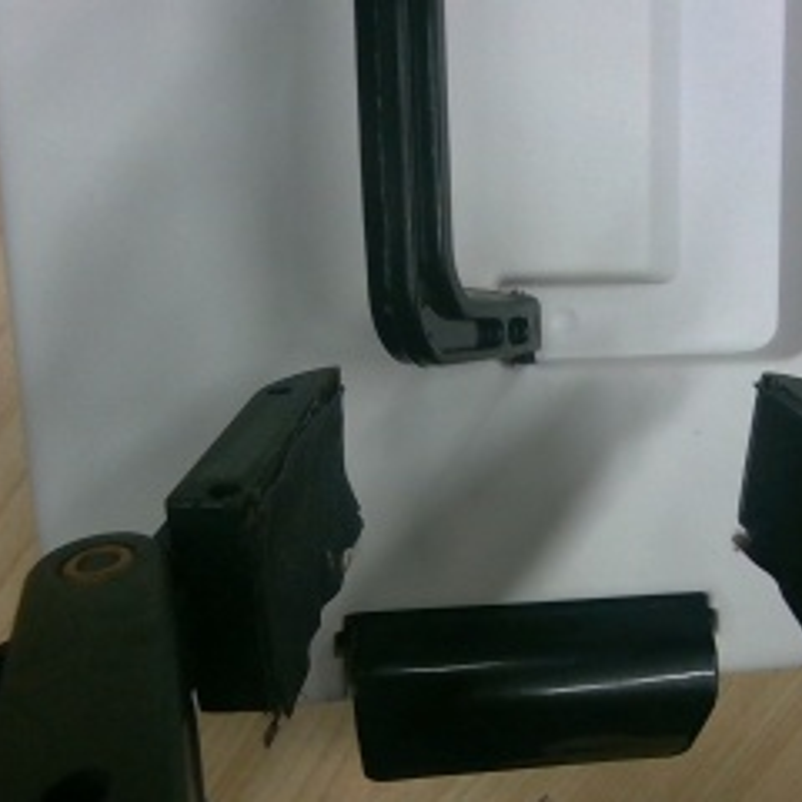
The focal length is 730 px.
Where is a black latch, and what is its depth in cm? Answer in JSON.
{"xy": [526, 686], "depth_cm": 13.4}
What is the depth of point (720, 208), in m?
0.136
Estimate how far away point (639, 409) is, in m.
0.138
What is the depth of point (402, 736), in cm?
13.4
